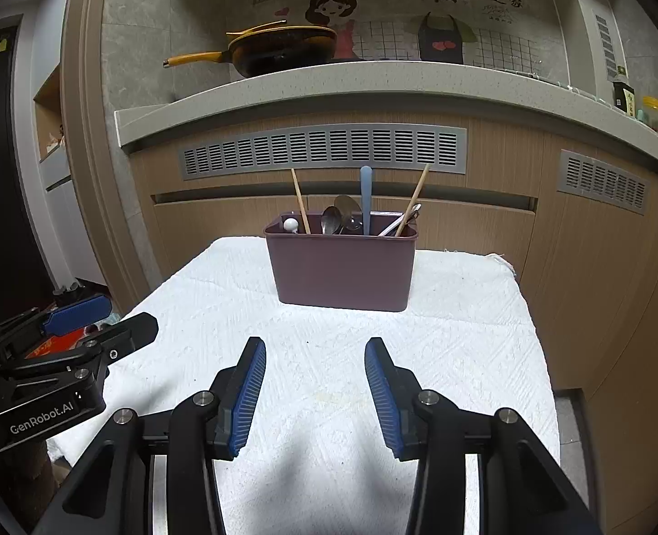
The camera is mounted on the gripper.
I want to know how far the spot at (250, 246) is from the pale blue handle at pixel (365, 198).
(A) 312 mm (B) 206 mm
(A) 312 mm
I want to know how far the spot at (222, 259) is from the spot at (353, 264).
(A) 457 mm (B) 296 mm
(B) 296 mm
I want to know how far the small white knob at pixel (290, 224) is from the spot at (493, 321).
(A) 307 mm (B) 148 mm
(A) 307 mm
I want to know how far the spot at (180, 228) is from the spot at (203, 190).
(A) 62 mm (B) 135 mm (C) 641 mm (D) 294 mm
(B) 135 mm
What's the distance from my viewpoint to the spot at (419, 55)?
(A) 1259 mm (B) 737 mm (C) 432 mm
(B) 737 mm
